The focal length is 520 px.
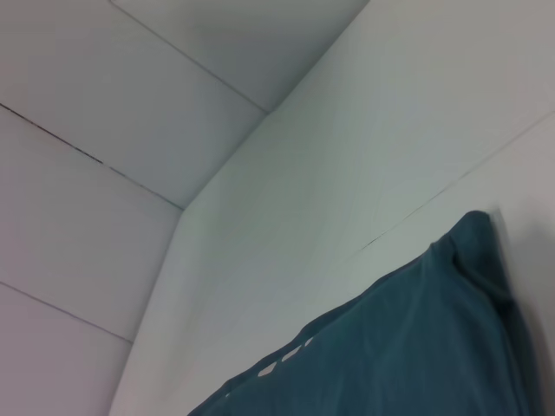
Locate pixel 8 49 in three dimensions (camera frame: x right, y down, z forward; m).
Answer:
(-0.543, -0.316, 1.048)

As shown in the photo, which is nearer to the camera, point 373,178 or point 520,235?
point 520,235

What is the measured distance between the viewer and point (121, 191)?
123.7cm

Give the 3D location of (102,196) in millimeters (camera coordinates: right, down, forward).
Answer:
(-409, -30, 1200)

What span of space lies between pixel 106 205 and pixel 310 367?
33.58 inches

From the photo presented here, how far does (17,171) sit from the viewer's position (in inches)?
43.53

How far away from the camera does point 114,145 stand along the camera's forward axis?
1188 millimetres

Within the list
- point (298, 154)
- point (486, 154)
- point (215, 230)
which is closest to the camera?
point (486, 154)

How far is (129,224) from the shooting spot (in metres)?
1.208

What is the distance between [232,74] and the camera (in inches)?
41.09

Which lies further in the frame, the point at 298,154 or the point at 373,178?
the point at 298,154

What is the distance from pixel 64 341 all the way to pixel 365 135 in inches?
27.84

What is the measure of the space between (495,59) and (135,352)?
0.836 m

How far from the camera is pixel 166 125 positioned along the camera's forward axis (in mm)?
1142

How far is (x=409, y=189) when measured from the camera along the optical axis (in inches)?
19.30

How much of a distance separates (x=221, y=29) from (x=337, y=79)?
27.5 centimetres

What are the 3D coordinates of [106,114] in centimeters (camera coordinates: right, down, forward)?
(-37.9, -20.3, 113.4)

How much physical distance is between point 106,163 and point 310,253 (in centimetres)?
78.4

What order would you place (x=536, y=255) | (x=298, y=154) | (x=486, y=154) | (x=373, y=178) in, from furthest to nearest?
(x=298, y=154) > (x=373, y=178) > (x=486, y=154) > (x=536, y=255)

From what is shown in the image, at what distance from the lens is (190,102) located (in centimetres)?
109.8

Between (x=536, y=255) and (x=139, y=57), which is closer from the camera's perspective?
(x=536, y=255)

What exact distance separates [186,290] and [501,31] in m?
0.657

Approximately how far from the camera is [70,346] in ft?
3.270
